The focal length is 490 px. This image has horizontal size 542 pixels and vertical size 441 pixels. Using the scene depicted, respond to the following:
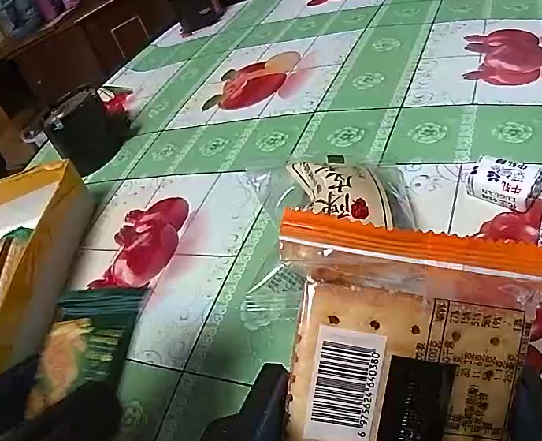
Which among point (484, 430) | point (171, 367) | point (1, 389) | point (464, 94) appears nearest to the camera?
point (484, 430)

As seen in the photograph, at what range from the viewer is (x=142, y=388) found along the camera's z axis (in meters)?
0.22

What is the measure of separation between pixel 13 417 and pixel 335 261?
13.6 centimetres

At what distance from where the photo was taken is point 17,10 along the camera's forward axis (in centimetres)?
147.0

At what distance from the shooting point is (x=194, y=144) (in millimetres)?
363

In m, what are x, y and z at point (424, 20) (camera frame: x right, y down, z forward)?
(0.127, -0.180, 0.388)

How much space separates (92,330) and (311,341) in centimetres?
8.7

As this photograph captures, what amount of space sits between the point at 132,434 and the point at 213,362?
0.174ft

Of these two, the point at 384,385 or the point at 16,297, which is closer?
the point at 384,385

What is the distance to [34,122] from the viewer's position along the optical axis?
199.6 centimetres

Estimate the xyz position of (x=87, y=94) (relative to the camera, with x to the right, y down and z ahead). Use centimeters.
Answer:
(-16.2, -10.7, 38.8)

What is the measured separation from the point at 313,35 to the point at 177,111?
14.6cm

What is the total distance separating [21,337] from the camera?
0.25 m

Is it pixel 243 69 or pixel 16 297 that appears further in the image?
pixel 243 69

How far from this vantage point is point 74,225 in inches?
12.82

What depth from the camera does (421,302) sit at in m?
0.10

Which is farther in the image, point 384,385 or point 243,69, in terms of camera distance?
point 243,69

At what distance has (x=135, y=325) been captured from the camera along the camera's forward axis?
150mm

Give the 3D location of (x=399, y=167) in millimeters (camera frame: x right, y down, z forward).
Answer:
(69, -29, 257)

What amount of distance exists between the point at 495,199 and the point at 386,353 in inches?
5.50

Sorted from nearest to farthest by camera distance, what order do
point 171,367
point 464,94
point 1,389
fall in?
point 1,389 < point 171,367 < point 464,94

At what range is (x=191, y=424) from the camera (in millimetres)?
195

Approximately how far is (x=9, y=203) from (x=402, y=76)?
1.065 feet
